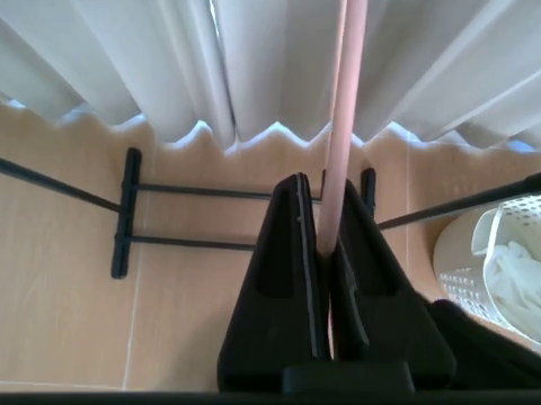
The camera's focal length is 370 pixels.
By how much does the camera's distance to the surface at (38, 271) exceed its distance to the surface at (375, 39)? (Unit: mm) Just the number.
425
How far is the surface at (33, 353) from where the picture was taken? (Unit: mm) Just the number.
1064
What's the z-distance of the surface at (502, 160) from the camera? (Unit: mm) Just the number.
1223
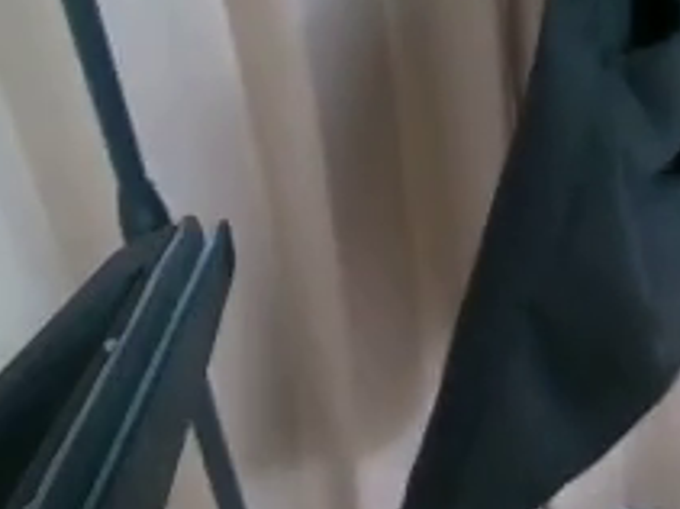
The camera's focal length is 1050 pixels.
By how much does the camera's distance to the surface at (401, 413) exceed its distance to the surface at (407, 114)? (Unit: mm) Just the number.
238
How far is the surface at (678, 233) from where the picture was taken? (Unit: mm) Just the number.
686
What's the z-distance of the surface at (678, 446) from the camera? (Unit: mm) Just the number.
1310
